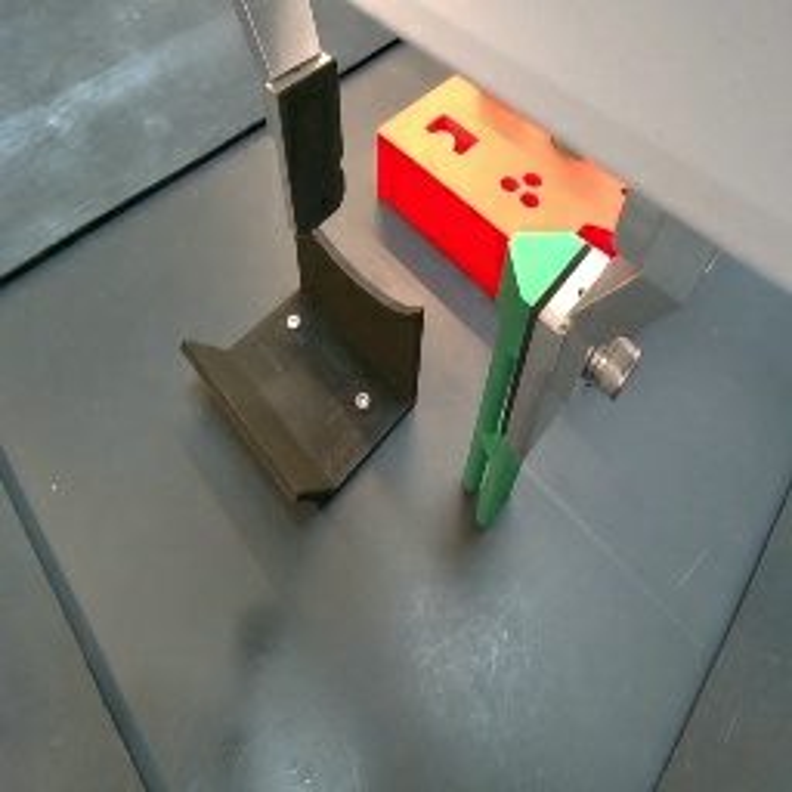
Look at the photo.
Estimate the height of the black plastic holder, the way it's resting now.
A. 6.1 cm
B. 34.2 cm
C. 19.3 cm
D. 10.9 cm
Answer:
A.
